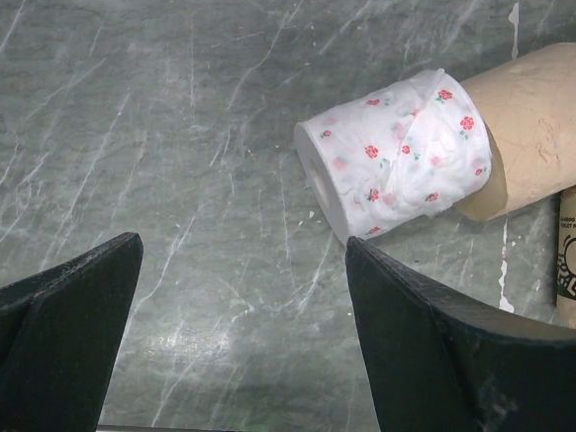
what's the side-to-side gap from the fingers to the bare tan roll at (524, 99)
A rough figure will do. right: 19 cm
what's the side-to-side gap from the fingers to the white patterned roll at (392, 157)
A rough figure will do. right: 9 cm
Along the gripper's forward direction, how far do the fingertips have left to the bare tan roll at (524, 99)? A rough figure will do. 15 cm
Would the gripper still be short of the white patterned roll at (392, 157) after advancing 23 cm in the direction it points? no
